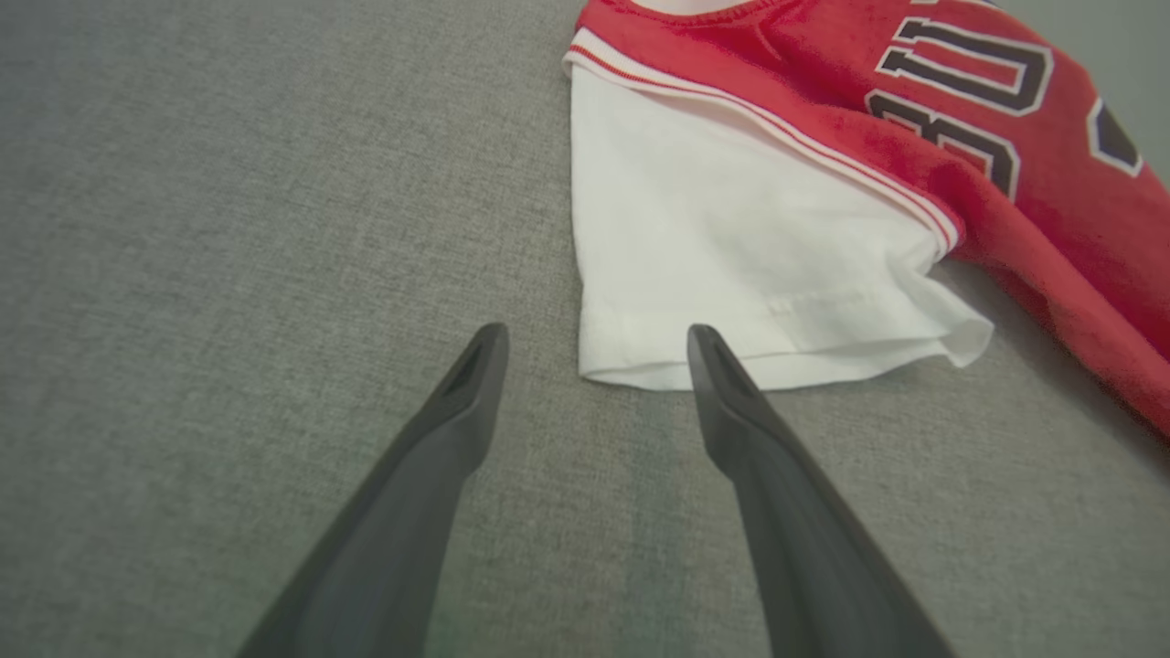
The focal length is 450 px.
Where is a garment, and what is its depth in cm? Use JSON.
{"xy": [911, 94], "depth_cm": 17.5}
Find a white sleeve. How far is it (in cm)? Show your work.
Pixel: (733, 240)
Edge pixels: (574, 228), (921, 225)
Span in pixels = sqrt((921 - 574)^2 + (228 - 225)^2) = 347 px
True span ≈ 11.4 cm
Distance = focal length * true span / span in pixels = 450 * 11.4 / 347 = 14.8 cm
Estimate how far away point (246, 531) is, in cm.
8.8
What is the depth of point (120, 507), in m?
0.085
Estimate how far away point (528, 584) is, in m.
0.096
